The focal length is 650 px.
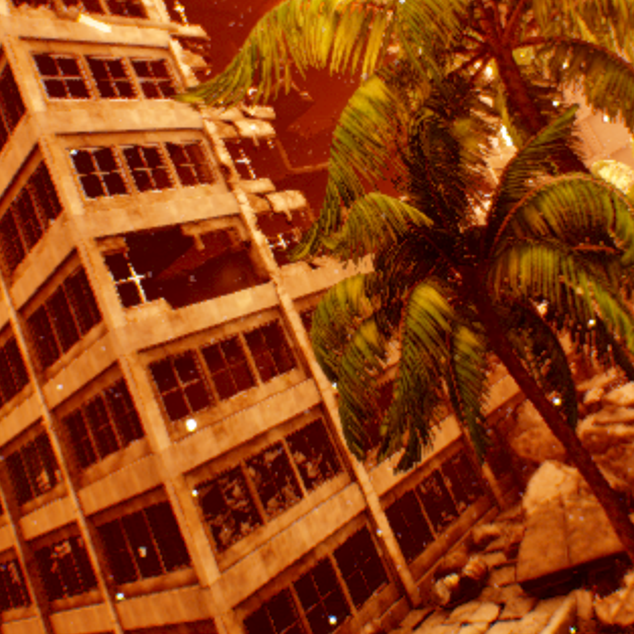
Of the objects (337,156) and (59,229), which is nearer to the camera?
(337,156)

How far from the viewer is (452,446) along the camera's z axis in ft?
71.6

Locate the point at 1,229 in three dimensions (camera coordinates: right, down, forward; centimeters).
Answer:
(-934, -276, 1995)

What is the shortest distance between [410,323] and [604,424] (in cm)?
1759

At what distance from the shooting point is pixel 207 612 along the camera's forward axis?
15.8 meters

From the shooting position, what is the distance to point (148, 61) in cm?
1956

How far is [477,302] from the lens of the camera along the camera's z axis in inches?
289

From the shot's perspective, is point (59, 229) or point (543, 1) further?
point (59, 229)

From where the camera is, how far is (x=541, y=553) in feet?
51.3

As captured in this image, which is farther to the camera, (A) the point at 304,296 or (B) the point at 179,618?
(A) the point at 304,296

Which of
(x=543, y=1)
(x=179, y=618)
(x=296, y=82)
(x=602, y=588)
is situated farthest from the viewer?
(x=296, y=82)

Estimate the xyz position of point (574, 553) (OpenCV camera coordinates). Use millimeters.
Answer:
(5748, 5089, 15091)

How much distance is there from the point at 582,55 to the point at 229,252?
19370mm

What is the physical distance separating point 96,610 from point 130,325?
879 cm

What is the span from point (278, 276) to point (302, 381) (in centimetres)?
314

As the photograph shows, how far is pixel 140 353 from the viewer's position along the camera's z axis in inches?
644

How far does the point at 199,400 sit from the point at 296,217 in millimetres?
11044

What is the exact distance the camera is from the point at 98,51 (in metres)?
18.4

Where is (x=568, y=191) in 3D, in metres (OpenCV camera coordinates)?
(2.37, -1.19, 5.81)

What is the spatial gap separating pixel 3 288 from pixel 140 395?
7.16 metres

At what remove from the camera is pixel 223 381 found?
1381 inches

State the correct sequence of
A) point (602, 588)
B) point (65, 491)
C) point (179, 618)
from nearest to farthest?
point (602, 588) < point (179, 618) < point (65, 491)

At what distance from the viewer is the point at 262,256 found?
63.6 ft
